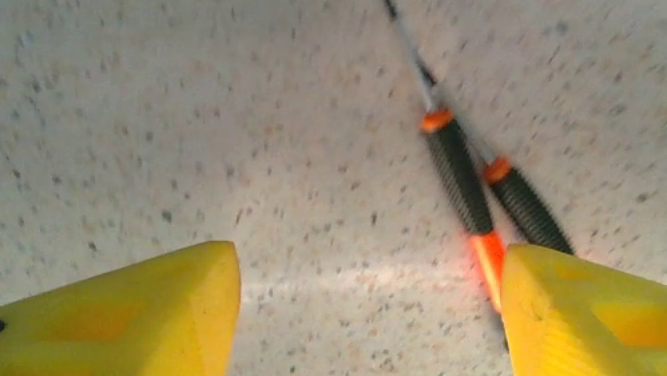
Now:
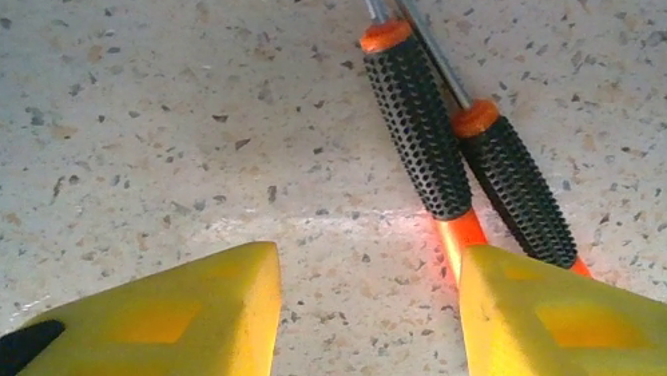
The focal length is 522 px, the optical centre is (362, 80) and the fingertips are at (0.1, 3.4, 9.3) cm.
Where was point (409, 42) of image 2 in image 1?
[453, 123]
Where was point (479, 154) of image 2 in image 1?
[503, 193]
